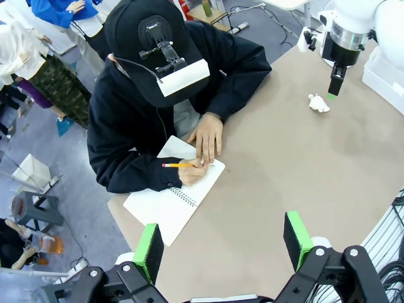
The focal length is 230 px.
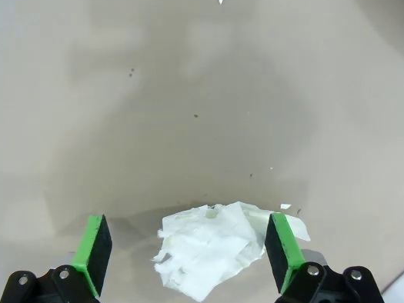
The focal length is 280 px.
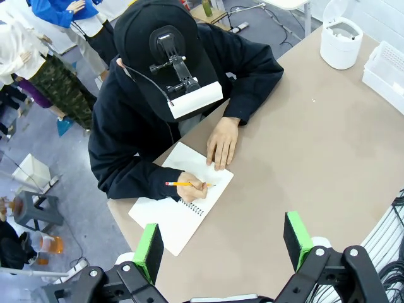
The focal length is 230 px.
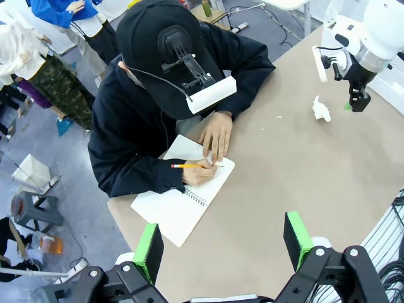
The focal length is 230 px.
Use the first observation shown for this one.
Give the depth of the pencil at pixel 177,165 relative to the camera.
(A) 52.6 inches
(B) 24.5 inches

B

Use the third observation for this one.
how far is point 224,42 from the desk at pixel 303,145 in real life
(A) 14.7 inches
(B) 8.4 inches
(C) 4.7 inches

A

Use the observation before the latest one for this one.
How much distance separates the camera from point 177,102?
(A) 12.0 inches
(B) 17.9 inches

A

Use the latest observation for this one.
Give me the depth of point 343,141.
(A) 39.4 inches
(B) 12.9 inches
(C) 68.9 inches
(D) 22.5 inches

D

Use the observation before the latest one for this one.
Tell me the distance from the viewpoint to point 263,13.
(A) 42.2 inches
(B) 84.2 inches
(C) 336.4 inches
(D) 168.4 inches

B

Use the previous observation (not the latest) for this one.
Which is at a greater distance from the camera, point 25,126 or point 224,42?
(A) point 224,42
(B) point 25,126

B

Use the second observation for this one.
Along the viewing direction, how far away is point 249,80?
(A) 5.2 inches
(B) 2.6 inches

A

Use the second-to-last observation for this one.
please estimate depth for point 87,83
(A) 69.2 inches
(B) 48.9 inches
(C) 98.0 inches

C

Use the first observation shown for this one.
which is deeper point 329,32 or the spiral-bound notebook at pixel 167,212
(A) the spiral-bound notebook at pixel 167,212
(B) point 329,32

A

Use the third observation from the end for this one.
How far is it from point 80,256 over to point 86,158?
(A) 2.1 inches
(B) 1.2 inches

A

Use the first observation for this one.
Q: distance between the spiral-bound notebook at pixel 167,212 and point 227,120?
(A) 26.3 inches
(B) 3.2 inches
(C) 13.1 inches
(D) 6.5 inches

C

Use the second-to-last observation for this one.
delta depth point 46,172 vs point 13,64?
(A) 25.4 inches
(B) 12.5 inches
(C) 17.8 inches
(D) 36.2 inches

D

